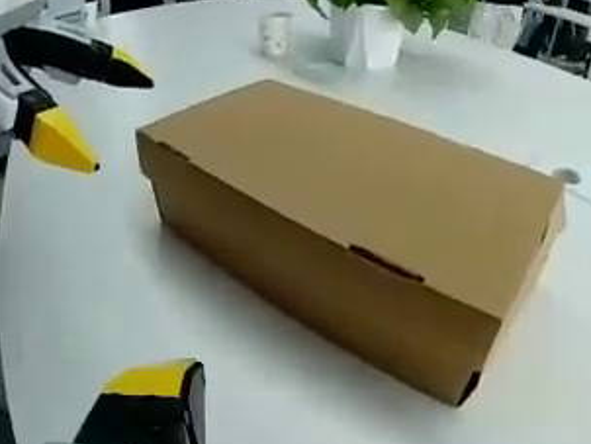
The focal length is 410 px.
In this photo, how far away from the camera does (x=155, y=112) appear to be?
1.871ft

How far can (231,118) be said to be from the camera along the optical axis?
0.323 metres

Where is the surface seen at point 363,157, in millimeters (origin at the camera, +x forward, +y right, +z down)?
(271, 45, -43)

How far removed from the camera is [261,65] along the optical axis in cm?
74.2

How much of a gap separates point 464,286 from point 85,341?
25.4 centimetres

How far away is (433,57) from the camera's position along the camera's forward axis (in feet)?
2.736

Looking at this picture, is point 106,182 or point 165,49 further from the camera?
point 165,49

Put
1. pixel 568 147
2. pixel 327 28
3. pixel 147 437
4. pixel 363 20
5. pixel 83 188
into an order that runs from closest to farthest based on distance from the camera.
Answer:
pixel 147 437 < pixel 83 188 < pixel 568 147 < pixel 363 20 < pixel 327 28

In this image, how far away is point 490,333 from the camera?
0.164 m

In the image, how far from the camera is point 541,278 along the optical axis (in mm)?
295

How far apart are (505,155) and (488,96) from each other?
231 mm

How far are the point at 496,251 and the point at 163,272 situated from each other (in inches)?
9.62

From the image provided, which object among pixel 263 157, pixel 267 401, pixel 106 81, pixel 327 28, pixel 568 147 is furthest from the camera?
pixel 327 28

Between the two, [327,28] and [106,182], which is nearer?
[106,182]

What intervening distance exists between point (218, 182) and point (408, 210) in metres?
0.118

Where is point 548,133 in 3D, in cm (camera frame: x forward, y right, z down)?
(52.2, 37.4, -13.0)

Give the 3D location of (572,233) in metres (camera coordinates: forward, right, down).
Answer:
(0.338, 0.267, 0.017)

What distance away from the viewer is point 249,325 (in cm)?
27.8

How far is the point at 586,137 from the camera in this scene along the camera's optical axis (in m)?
0.515

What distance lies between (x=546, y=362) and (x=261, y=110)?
291 mm

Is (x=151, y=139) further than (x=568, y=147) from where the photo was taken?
No

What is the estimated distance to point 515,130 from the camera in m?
0.528

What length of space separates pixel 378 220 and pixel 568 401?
0.172 metres
